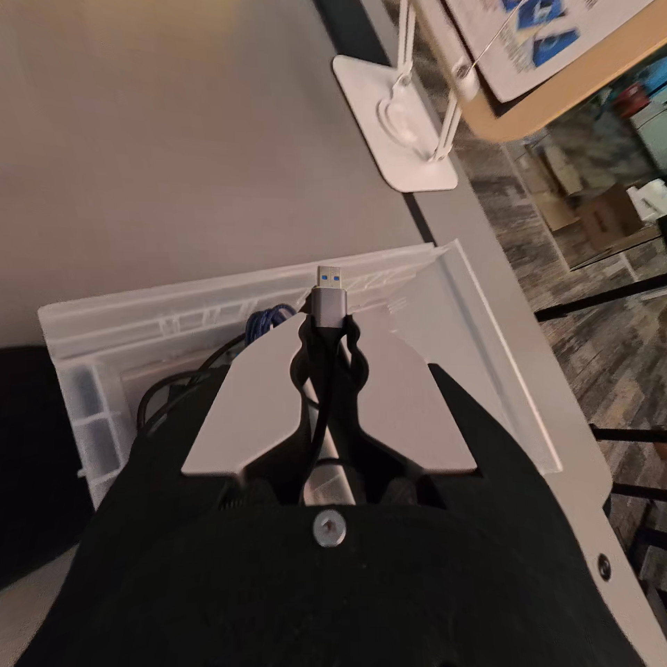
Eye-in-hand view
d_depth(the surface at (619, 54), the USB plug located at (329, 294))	79 mm.
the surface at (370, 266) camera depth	207 mm.
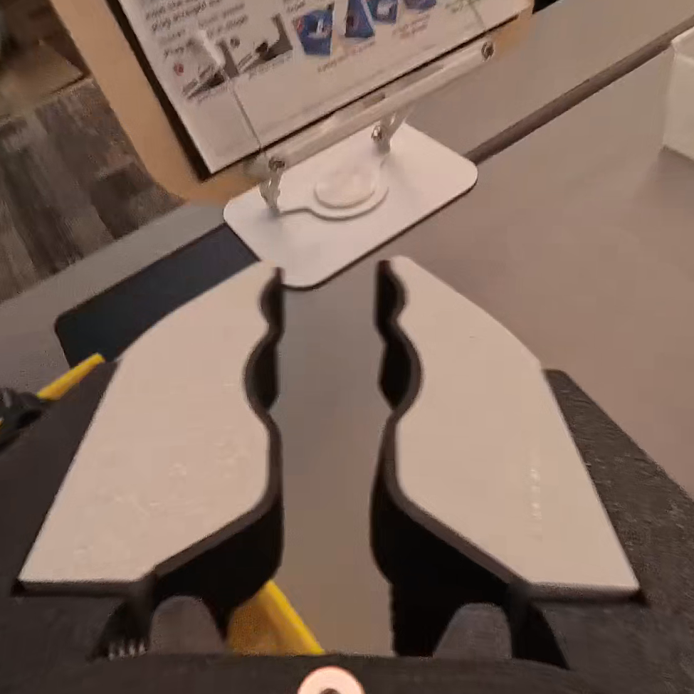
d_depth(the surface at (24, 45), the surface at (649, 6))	2172 mm.
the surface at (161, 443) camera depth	80 mm.
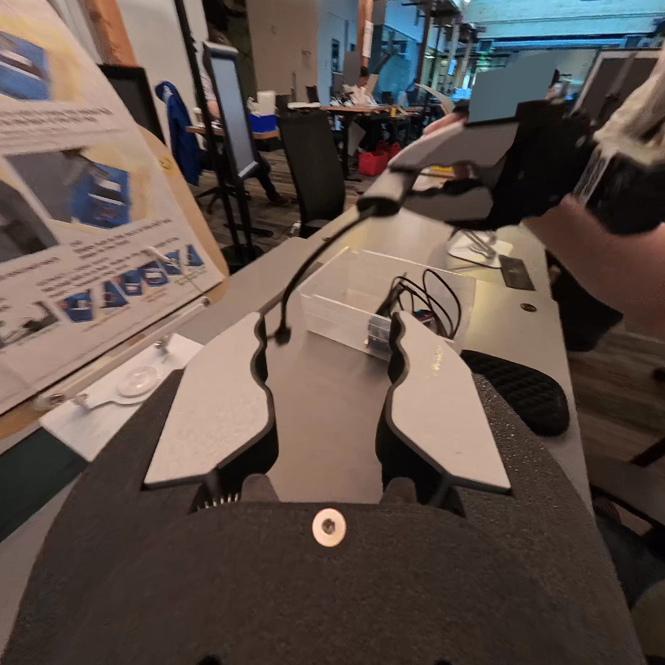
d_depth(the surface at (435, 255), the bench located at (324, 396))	459 mm.
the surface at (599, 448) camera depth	1129 mm.
